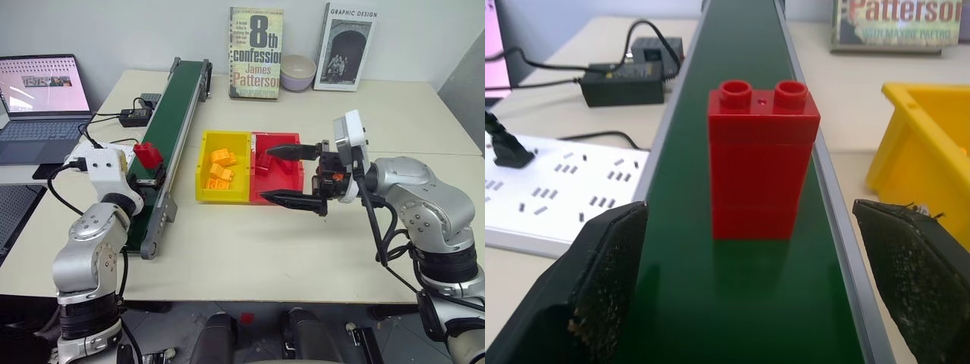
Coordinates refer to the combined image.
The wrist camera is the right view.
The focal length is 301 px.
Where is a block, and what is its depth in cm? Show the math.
Location: (762, 159)
Opposite edges: (710, 159), (808, 159)
Size in pixels = 808 - 710 = 98 px
Actual size: about 3.1 cm
Distance = focal length * actual size / size in pixels = 301 * 3.1 / 98 = 9.5 cm
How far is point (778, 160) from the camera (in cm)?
9.7
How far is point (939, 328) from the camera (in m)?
0.063
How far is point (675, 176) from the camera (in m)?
0.151
